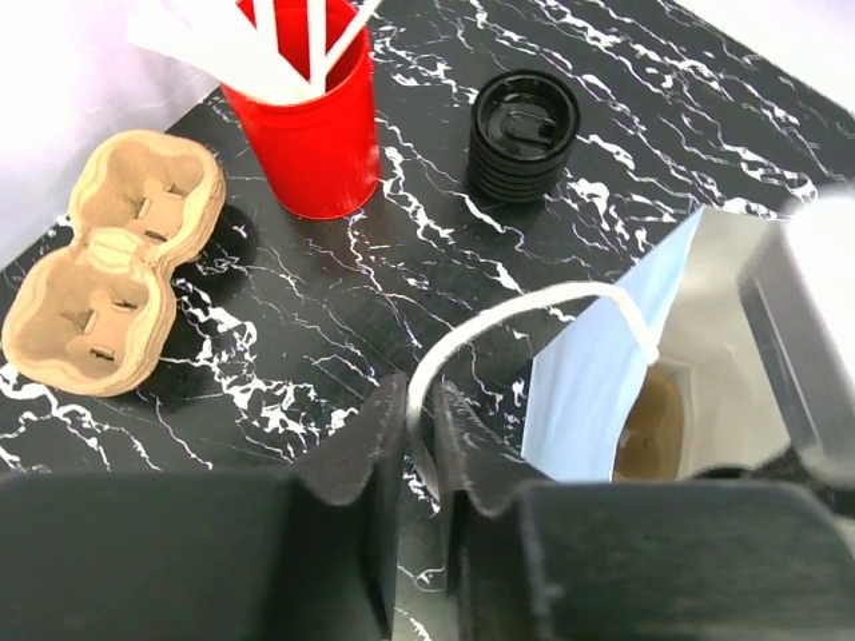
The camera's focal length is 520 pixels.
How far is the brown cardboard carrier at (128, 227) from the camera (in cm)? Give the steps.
Real size ≈ 21.4 cm
Edges: (60, 389), (168, 135)
Size in pixels = √((168 - 60)² + (389 - 135)²) = 276 px
Distance from the camera = focal length · real size / size in pixels = 520 · 21.4 / 276 = 40.3 cm
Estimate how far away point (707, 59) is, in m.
0.550
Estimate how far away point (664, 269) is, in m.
0.210
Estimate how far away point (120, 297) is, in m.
0.417
